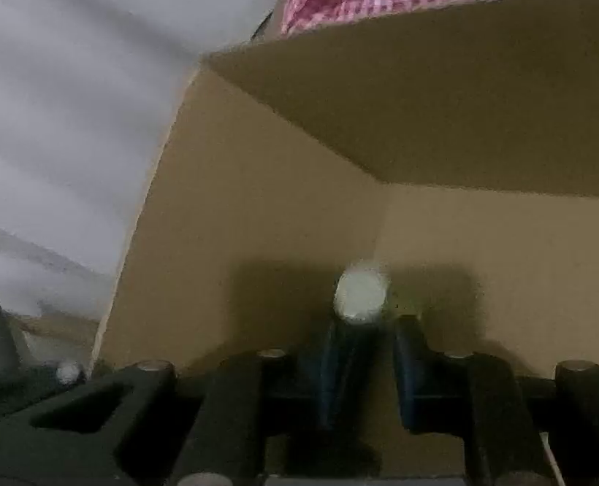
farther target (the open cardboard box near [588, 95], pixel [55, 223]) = pixel [55, 223]
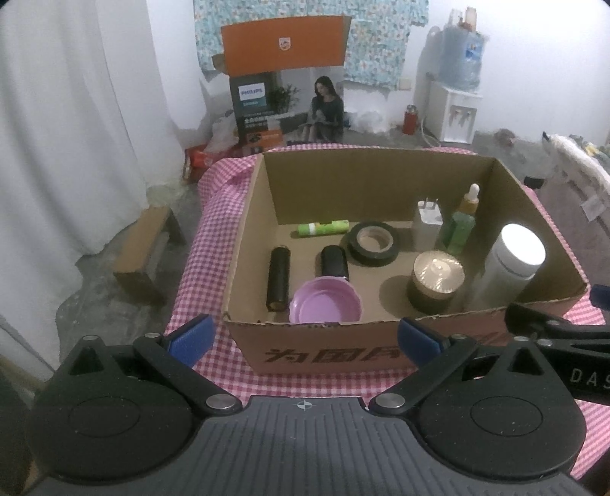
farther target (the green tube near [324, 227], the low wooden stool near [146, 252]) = the low wooden stool
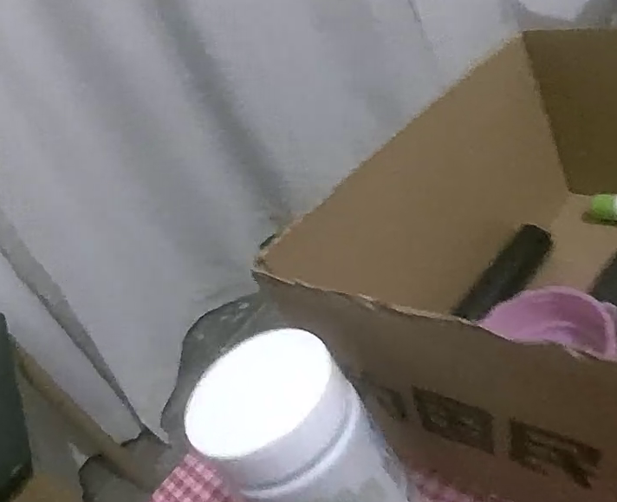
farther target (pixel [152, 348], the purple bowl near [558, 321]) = pixel [152, 348]
